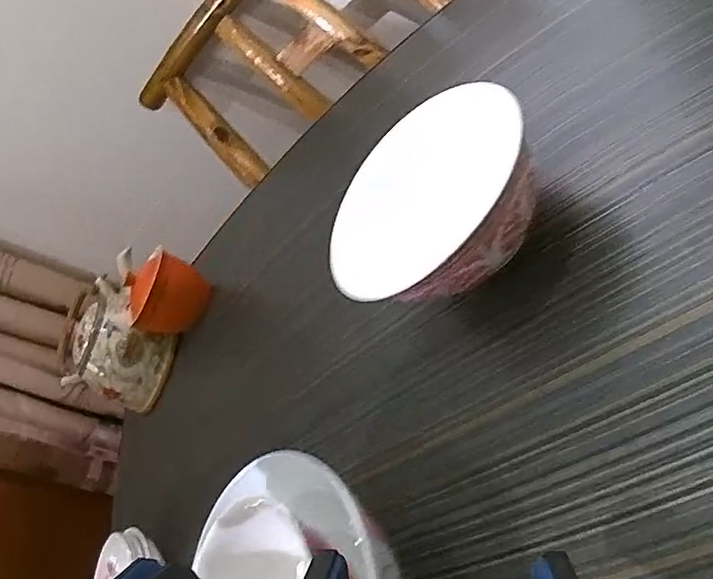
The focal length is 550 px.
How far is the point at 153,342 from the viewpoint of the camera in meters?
0.58

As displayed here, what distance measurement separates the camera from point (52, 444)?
0.89 meters

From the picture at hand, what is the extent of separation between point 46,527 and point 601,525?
1147 mm

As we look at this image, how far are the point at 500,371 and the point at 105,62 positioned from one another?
0.70 m

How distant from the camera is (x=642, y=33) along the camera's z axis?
0.805ft

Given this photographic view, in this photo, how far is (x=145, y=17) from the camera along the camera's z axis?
0.62 metres

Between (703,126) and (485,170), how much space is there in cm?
10.6

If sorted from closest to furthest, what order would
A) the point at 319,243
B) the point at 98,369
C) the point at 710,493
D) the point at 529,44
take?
the point at 710,493 → the point at 529,44 → the point at 319,243 → the point at 98,369

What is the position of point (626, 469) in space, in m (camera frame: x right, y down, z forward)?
(0.090, 0.058, 0.161)

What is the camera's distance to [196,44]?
0.62 metres

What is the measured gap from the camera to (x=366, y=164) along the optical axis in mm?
289

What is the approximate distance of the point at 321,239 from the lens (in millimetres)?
414

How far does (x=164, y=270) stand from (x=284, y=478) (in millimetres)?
375

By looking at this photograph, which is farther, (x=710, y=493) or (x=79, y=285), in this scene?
(x=79, y=285)

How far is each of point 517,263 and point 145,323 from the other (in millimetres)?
413

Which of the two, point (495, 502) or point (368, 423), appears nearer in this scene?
point (495, 502)

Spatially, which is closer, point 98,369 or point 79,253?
point 98,369

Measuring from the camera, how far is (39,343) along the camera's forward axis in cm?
95.7

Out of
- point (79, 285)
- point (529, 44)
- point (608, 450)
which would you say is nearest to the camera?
point (608, 450)

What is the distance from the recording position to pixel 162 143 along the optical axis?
793 mm

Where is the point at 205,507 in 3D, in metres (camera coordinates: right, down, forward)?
(-0.124, 0.164, 0.400)

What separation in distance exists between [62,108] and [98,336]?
1.317ft

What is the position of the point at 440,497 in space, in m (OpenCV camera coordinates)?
(0.035, 0.088, 0.220)
